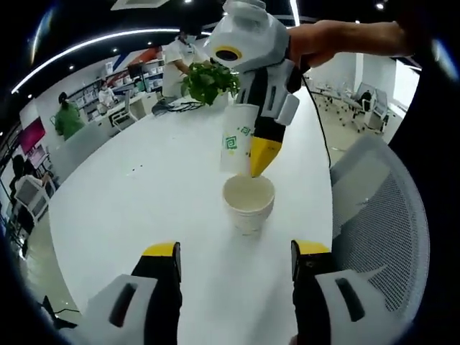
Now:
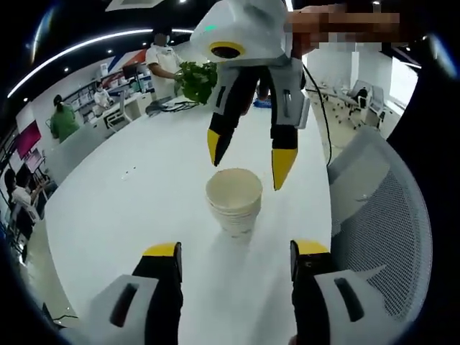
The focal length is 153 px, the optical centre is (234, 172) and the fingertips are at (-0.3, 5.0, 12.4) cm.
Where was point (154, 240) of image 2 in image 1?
[159, 238]
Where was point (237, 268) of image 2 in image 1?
[240, 267]
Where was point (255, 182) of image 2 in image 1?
[267, 186]
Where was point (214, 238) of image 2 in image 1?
[218, 238]
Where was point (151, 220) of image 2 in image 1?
[156, 218]
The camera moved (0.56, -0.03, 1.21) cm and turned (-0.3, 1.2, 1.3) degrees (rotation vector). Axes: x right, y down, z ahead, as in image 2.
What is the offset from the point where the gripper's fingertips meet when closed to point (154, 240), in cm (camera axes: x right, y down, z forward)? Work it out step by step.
In image 1: (159, 238)
Lens distortion: too large to triangulate
Estimated depth ≈ 25.7 cm
Right of the camera ≈ -16.1 cm
Down from the camera ≈ 13.7 cm
Offset = (right, down, depth) - fingertips = (-16.1, 13.7, 25.7) - (-0.3, 5.0, 12.4) = (-15.8, 8.7, 13.3) cm
Would closing now pinch that exact spot? no
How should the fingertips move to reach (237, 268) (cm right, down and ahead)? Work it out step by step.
In image 1: (240, 267)
Lens distortion: too large to triangulate
Estimated depth ≈ 21.6 cm
Right of the camera ≈ 0.6 cm
Down from the camera ≈ 15.8 cm
Offset = (right, down, depth) - fingertips = (0.6, 15.8, 21.6) - (-0.3, 5.0, 12.4) = (0.9, 10.8, 9.2) cm
Would closing now pinch that exact spot? no
